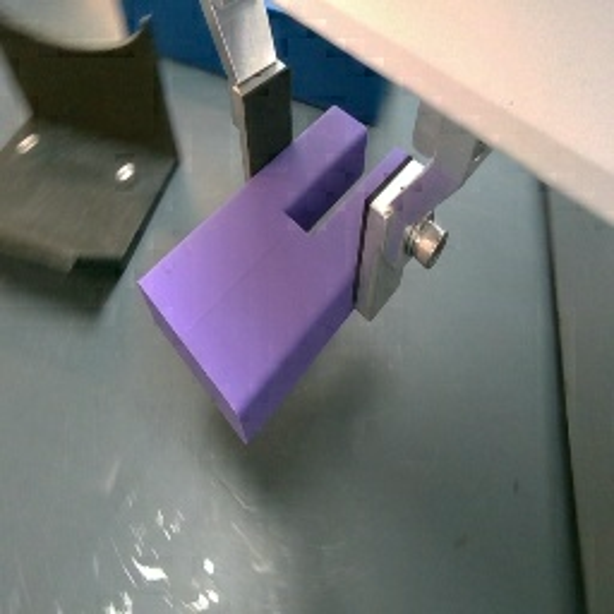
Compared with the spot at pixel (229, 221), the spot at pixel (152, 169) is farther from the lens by 11.4 centimeters.
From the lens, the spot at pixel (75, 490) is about 17.1 centimeters away.
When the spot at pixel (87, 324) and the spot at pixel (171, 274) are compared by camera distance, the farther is the spot at pixel (87, 324).
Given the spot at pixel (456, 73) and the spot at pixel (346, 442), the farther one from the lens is the spot at pixel (346, 442).
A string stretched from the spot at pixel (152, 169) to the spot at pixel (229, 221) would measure 14.3 centimeters.
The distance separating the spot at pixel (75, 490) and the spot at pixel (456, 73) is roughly 19.3 centimeters.
